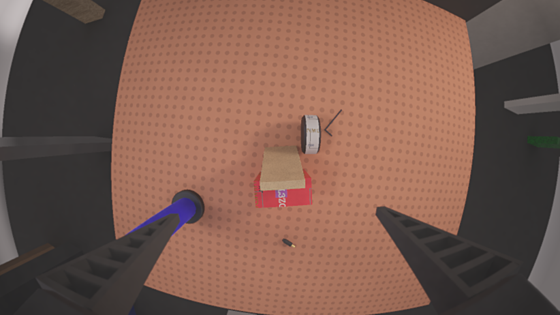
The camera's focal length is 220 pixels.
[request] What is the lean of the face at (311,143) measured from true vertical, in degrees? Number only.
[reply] 62
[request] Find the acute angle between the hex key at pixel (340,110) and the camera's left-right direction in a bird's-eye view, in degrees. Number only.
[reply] 50
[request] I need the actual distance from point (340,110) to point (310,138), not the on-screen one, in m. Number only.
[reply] 0.14
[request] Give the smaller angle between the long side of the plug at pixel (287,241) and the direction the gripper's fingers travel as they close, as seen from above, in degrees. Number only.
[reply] 38
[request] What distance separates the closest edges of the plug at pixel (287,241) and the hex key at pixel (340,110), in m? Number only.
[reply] 0.28
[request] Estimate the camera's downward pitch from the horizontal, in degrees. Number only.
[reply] 85
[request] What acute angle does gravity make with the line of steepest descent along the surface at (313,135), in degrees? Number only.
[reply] 86
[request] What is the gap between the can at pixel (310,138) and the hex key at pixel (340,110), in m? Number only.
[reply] 0.02
